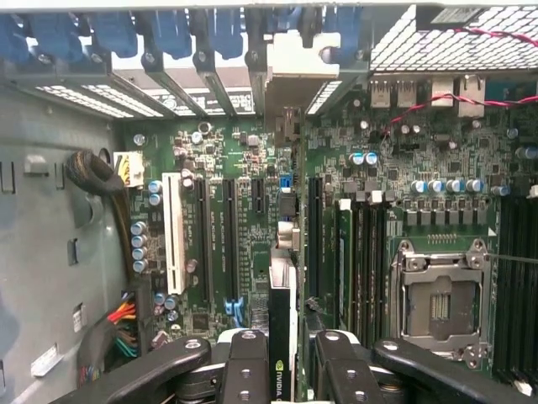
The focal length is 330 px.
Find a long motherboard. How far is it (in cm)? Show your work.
Location: (402, 198)
Opposite edges: (131, 203), (499, 239)
Size in pixels = sqrt((499 - 131)**2 + (239 - 203)**2) = 370 px
Real size ~ 27.5 cm
Depth = focal length * real size / size in pixels = 330 * 27.5 / 370 = 24.5 cm
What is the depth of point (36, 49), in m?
0.12
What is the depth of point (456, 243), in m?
0.25
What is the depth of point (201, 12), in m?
0.12
